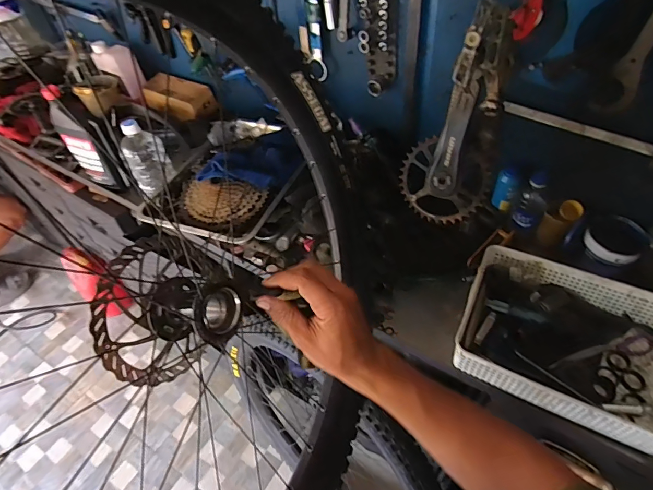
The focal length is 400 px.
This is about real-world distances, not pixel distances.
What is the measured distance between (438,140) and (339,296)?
322mm

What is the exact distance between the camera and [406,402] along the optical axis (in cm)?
41.3

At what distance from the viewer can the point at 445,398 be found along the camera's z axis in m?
0.41

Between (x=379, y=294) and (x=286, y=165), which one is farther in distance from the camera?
(x=286, y=165)

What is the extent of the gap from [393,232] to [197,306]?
0.52 meters

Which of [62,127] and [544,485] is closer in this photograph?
[544,485]

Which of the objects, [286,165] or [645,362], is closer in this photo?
[645,362]

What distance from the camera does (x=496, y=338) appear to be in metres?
0.69

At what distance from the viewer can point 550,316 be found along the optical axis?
69.5 centimetres

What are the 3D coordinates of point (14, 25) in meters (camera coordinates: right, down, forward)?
(-1.032, -0.734, 1.408)

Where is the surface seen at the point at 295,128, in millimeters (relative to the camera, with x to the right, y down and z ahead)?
(-42, -169, 583)

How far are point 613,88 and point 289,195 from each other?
24.31 inches

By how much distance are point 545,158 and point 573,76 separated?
0.16 metres

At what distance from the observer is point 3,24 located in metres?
1.39

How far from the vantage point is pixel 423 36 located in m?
0.75

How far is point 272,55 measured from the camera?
1.668ft

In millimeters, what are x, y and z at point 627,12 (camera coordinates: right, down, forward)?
(441, -341, 543)

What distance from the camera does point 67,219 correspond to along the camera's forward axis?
1592 millimetres

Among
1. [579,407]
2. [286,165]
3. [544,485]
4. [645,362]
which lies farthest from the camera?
[286,165]

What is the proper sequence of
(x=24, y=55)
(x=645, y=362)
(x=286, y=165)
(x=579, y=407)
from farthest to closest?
(x=24, y=55)
(x=286, y=165)
(x=645, y=362)
(x=579, y=407)

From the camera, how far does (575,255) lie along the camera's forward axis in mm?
758

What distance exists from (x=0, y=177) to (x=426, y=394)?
2.06 m

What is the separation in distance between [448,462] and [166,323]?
325 mm
